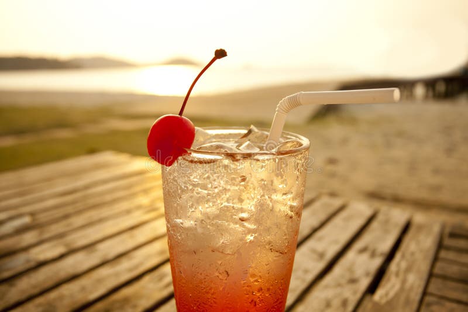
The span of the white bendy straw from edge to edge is 0.7 cm.
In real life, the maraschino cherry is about 6.9 cm long.
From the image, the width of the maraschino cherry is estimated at 2.3 cm.
